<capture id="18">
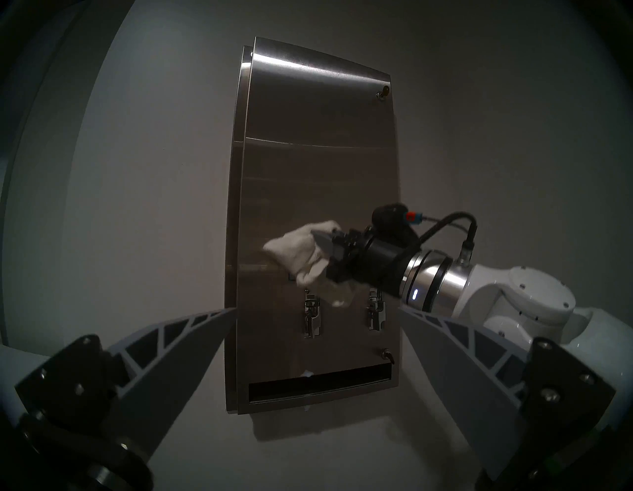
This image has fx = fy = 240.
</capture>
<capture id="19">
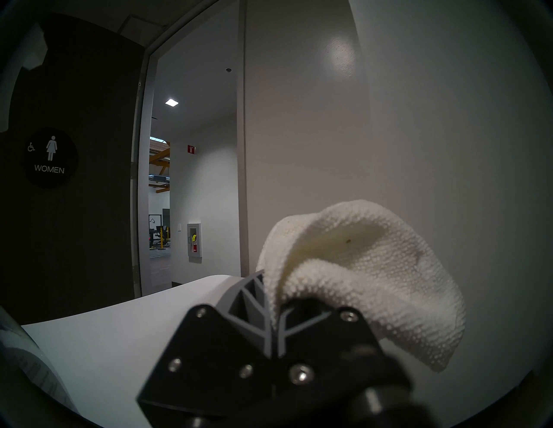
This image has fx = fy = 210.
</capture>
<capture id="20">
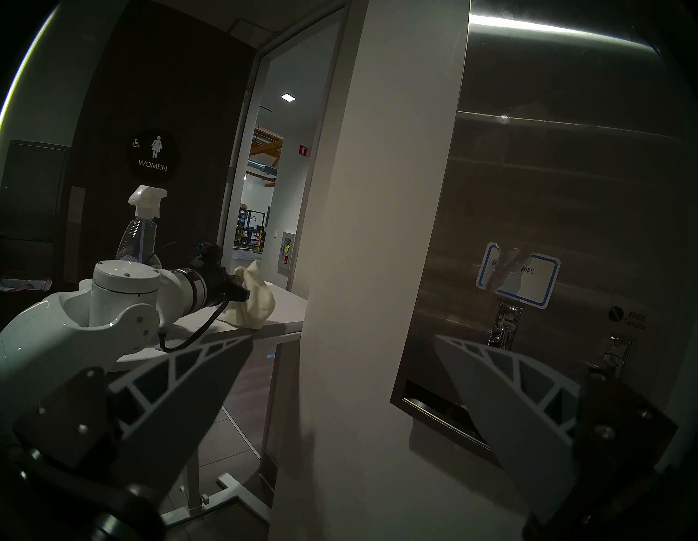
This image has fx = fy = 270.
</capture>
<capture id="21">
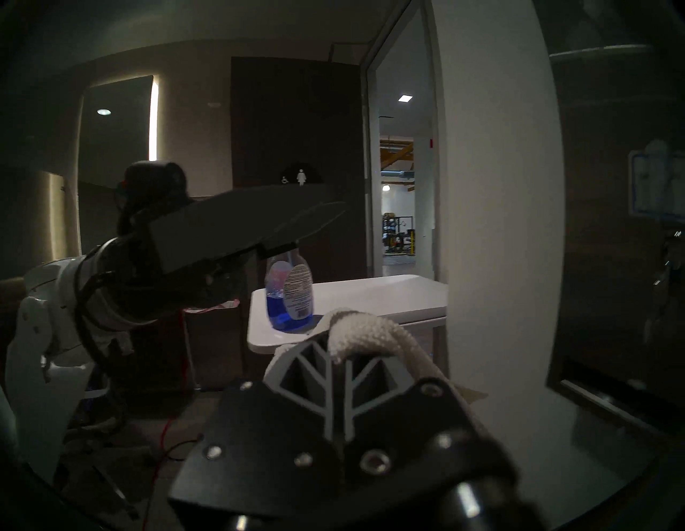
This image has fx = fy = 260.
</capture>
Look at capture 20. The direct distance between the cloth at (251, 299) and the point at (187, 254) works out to 134.9cm.
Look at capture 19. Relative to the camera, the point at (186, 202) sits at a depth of 334.7cm.
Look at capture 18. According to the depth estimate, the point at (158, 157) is 38.3cm from the camera.
